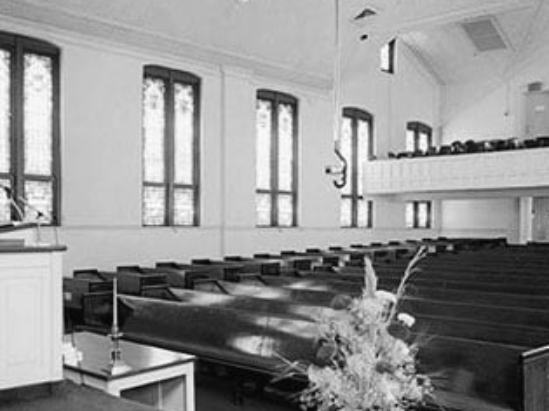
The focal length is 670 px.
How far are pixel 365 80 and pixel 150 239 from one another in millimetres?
7249

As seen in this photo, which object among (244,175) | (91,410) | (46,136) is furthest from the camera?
(244,175)

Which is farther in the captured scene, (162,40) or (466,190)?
(466,190)

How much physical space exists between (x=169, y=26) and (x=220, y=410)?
8.15 metres

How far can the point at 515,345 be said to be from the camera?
13.6ft

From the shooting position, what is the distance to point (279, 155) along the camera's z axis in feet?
47.4

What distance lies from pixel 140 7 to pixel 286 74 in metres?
3.94

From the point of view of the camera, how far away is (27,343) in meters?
3.38

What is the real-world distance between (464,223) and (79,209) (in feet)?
37.1

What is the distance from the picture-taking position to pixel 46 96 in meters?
10.9

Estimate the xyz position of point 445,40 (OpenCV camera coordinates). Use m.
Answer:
(4.50, -4.34, 17.44)

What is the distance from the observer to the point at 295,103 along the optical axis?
14808mm

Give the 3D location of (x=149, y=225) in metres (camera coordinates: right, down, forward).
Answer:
(-2.18, 0.36, 12.06)

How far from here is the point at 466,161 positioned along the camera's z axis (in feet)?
48.2

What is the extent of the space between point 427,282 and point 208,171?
244 inches

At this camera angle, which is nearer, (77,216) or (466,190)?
(77,216)

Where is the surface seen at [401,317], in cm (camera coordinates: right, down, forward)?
(60, 53, 311)

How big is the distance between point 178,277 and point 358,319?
6.78 meters

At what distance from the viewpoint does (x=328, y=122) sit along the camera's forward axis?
50.6ft

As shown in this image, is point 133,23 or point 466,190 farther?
point 466,190

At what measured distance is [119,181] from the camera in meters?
11.6

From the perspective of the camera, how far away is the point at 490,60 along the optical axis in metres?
17.7

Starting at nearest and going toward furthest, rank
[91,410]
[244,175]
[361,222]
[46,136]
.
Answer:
[91,410] < [46,136] < [244,175] < [361,222]
